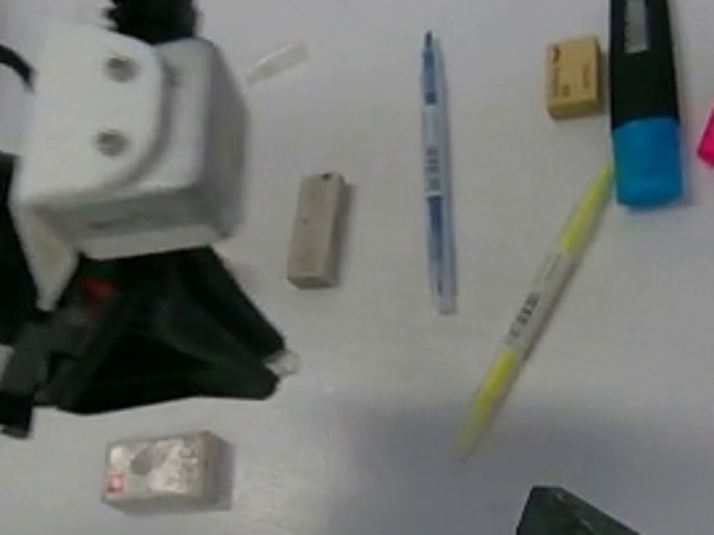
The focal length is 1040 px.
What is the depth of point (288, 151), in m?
0.519
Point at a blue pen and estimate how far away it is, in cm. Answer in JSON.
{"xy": [436, 122], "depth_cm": 48.0}
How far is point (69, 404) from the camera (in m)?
0.344
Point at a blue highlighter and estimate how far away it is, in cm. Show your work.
Pixel: (641, 17)
Opposite edges: (608, 96), (674, 92)
Size in the image = √((674 − 608)² + (96 − 92)²) = 66 px
Physical size ≈ 2.6 cm
Depth = focal length × physical size ÷ size in the image = 1040 × 2.6 ÷ 66 = 41.0 cm
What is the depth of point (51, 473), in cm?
52.2
